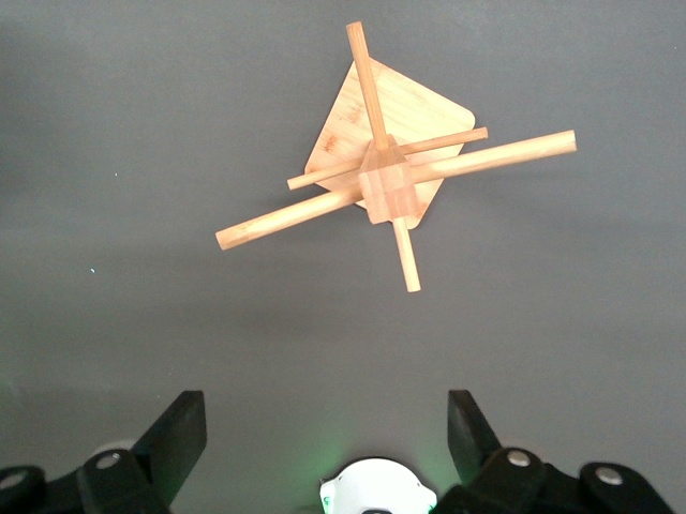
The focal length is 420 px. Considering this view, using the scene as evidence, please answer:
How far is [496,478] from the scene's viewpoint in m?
0.098

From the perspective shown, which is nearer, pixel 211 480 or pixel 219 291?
pixel 219 291

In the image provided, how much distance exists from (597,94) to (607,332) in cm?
31.4

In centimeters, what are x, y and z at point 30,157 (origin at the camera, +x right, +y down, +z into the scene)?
(-43.0, -13.7, 56.0)

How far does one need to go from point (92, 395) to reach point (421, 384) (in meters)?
0.529

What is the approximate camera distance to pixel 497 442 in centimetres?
11.6

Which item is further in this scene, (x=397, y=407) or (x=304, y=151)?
(x=397, y=407)

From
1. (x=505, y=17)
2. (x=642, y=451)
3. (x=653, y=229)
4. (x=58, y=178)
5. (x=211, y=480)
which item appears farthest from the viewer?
(x=211, y=480)

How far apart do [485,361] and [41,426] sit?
2.414 ft

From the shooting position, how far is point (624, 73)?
18.67 inches

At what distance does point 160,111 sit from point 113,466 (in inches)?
20.49

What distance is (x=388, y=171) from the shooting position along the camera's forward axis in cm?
19.4

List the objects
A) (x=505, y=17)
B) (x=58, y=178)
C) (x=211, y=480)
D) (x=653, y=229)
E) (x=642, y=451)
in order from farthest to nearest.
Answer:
(x=211, y=480) > (x=642, y=451) > (x=58, y=178) > (x=653, y=229) > (x=505, y=17)

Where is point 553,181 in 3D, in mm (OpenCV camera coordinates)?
(260, -97, 516)

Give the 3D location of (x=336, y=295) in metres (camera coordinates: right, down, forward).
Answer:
(-0.014, 0.051, 0.584)

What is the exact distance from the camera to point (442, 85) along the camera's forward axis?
49.2 cm

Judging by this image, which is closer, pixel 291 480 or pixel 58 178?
pixel 58 178

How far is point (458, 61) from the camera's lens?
484 mm

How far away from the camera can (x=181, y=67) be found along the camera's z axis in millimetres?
510

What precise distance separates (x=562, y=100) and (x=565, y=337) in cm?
31.6

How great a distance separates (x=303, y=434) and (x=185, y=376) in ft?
0.678

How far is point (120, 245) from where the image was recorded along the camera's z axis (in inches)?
23.13

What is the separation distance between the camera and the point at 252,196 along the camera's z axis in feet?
1.810
